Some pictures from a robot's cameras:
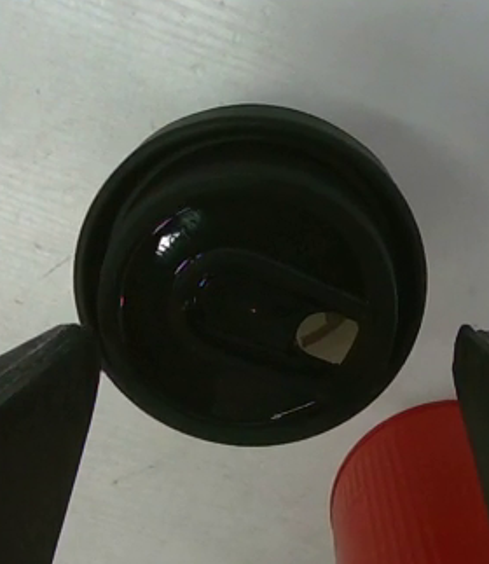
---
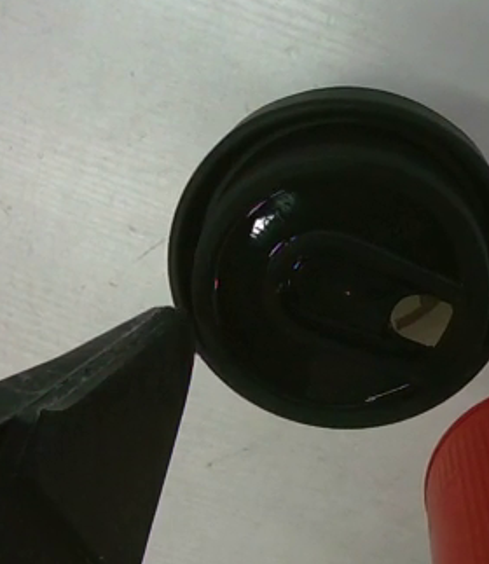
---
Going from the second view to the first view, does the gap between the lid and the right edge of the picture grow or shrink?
grow
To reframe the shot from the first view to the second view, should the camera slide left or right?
left
